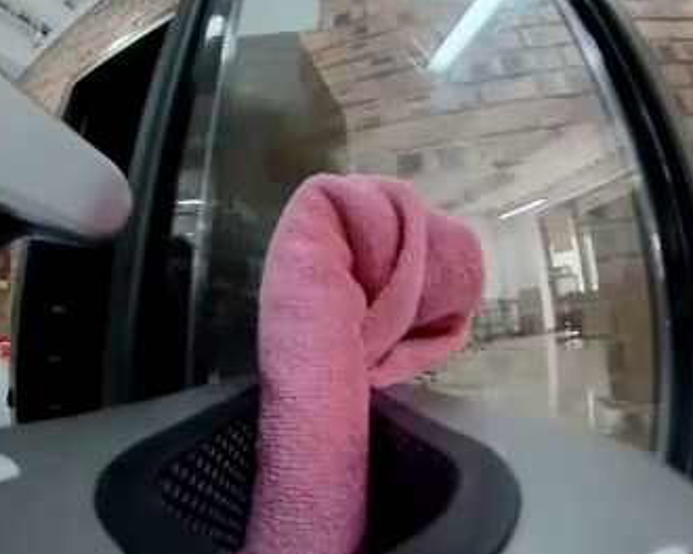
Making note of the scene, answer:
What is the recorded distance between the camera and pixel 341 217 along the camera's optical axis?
3.72 inches

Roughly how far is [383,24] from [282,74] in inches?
3.43

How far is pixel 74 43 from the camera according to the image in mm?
1131

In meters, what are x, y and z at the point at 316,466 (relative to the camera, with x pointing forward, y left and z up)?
(0.075, 0.007, -0.048)

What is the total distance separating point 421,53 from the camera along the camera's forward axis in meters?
0.19

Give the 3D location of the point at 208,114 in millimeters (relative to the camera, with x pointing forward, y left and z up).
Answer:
(173, 88, 103)

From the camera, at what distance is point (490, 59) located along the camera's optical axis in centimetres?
18.4

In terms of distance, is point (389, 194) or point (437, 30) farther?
point (437, 30)

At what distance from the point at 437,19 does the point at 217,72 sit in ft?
0.56

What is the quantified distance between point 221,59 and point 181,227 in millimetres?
129

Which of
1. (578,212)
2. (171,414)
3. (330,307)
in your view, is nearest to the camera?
(171,414)

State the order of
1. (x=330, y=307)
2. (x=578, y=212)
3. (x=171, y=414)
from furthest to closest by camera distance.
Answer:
(x=578, y=212), (x=330, y=307), (x=171, y=414)

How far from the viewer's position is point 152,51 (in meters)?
0.30

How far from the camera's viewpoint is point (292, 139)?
0.18 metres

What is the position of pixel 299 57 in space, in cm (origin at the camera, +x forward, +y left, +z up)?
(18.8, 3.2, 15.5)

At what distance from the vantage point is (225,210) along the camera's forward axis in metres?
0.17

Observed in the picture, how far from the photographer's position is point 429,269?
0.10 m

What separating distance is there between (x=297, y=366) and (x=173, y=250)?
11.5 cm

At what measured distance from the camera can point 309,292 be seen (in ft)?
0.28

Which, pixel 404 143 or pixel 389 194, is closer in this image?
pixel 389 194

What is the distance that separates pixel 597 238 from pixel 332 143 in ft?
0.59

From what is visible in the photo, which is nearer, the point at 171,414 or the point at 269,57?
the point at 171,414

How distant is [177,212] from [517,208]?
19.8cm
